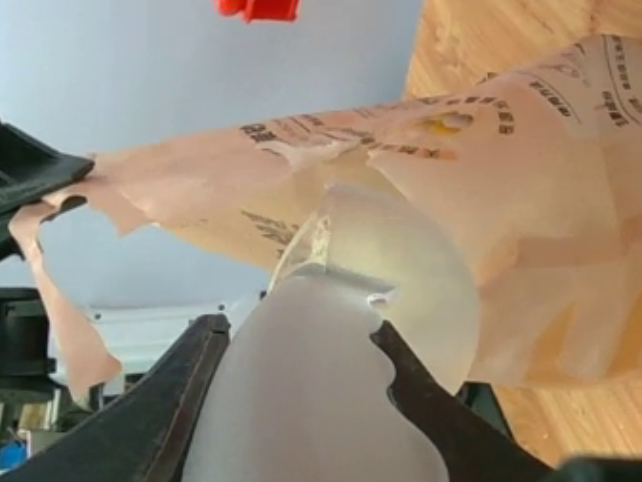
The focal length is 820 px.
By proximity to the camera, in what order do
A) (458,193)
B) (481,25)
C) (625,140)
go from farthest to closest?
(481,25)
(625,140)
(458,193)

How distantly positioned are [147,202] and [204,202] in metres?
0.027

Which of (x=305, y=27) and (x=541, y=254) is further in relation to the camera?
(x=305, y=27)

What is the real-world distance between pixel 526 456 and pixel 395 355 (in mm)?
43

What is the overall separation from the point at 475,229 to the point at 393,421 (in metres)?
0.167

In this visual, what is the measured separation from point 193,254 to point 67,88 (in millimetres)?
261

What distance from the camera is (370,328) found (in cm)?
13.2

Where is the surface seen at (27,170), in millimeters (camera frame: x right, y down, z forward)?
(-130, -31, 358)

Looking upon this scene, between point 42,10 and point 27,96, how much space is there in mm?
99

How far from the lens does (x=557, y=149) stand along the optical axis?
0.274 metres

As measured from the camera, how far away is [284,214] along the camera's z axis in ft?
0.883

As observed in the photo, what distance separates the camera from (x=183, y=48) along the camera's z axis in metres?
0.867

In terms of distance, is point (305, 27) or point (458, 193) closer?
point (458, 193)

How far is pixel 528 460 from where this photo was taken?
0.262 ft

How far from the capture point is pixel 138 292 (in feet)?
3.402

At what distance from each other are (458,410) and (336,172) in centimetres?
17.6

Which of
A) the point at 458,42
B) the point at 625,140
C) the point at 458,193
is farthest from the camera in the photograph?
the point at 458,42

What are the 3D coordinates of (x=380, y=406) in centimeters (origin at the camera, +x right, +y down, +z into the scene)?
(0.7, 2.0, 9.8)

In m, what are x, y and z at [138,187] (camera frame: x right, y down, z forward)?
(-0.068, -0.020, 0.303)

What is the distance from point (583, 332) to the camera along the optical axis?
0.916ft

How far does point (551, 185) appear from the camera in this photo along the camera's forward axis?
26.8cm

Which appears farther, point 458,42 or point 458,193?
point 458,42

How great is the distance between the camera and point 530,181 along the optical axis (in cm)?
26.6
